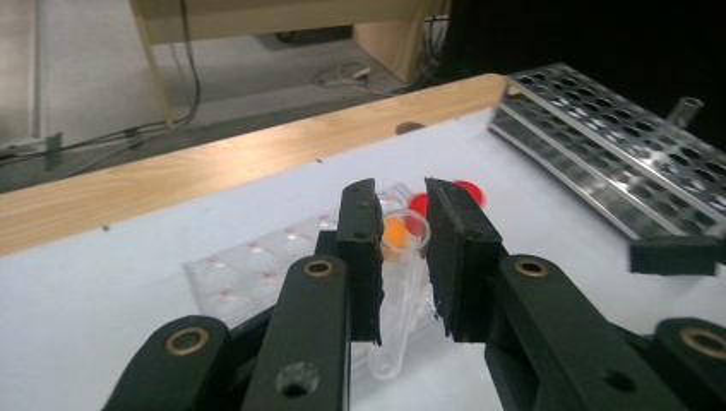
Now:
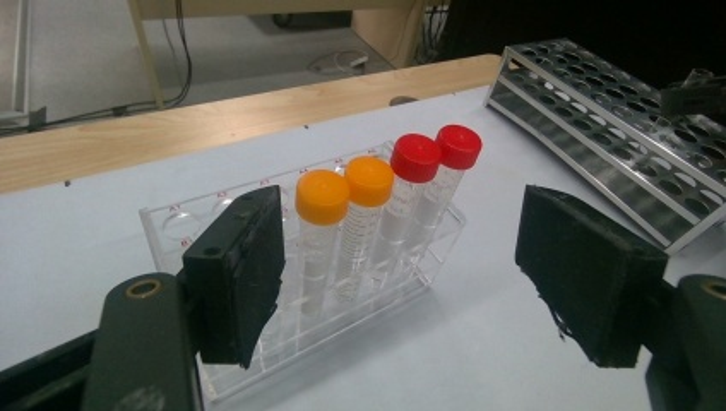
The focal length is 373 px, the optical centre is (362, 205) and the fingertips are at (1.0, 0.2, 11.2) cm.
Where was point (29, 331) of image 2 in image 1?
[85, 370]
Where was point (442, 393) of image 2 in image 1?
out of view
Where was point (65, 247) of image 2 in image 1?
[110, 290]
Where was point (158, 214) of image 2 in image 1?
[198, 264]
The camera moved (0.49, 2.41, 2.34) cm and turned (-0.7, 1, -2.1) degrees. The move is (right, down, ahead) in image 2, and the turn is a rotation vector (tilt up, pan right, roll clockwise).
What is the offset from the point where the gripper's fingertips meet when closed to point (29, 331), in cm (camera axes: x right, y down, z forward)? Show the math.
In image 1: (85, 370)
Lens distortion: small
Corrected for the turn = (85, 370) rotated by (0.7, -1, 2.1) degrees = (70, 356)
Disparity in x = 70 - 29 = 41 px
Pixels from centre = 70 - 362 = -292 px
Depth = (focal length * move right - pixels from centre * move ahead) / disparity = (373 * 0.49 - (-292) * 2.34) / 41 = (182.77 - (-683.28)) / 41 = 866.05 / 41 = 21.1 cm
Right of the camera ~ -19.0 cm
Down from the camera ~ 7.2 cm
Offset = (right, down, depth) - fingertips = (-19.0, 7.2, 21.1) - (1.0, 0.2, 11.2) = (-20.0, 7.0, 9.9) cm
Between the fingers? no
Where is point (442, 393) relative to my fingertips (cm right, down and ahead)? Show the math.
In image 1: out of view, so can't triangulate
Depth ~ 21.5 cm
Right of the camera = (x - centre x) * depth / focal length = (442 - 362) * 21.5 / 373 = 4.6 cm
Down from the camera = (y - centre y) * depth / focal length = (393 - 205) * 21.5 / 373 = 10.8 cm
Offset = (right, down, depth) - fingertips = (4.6, 10.8, 21.5) - (1.0, 0.2, 11.2) = (3.6, 10.6, 10.3) cm
Between the fingers? no
